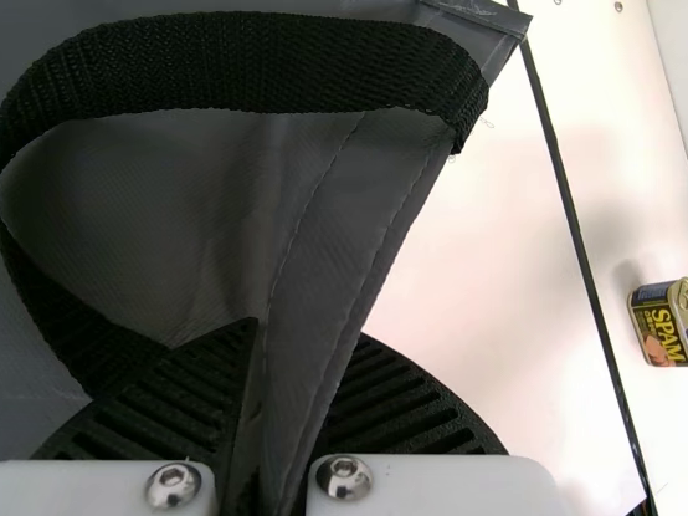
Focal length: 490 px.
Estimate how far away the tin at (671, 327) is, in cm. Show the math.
Physical size: about 9.5 cm
Edge pixels: (656, 283), (684, 366)
Size in the image = sqrt((684 - 656)^2 + (366 - 283)^2) = 88 px
Depth = focal length * physical size / size in the image = 490 * 9.5 / 88 = 52.9 cm
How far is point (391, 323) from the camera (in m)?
0.385
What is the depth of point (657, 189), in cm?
62.7
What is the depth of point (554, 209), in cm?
51.0
